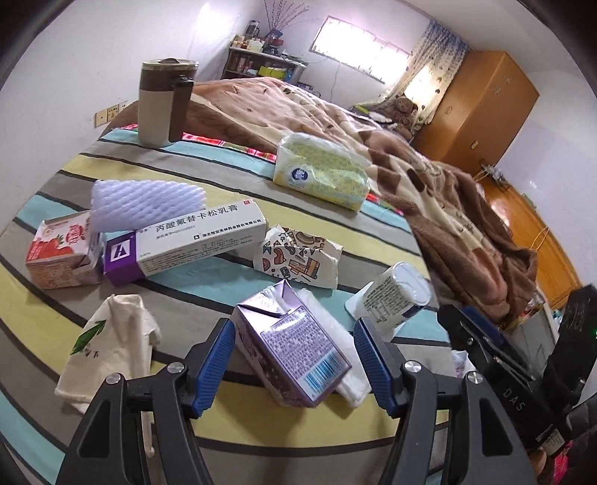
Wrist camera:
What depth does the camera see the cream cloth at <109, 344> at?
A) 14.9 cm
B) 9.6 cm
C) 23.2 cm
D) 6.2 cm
B) 9.6 cm
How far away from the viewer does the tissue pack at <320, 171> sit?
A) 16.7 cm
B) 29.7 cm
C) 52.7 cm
B) 29.7 cm
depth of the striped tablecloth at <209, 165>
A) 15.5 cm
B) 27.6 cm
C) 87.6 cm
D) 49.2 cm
B) 27.6 cm
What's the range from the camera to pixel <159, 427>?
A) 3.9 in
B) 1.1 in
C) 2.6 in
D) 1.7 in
D) 1.7 in
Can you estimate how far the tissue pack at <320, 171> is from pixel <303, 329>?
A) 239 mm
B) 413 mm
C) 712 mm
A) 239 mm
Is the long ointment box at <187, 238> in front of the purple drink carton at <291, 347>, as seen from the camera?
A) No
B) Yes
A) No
